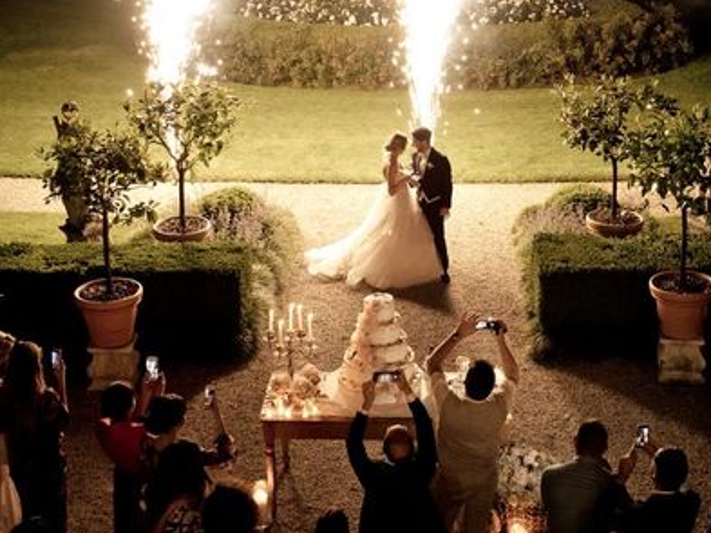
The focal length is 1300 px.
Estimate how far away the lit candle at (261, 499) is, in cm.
1001.6
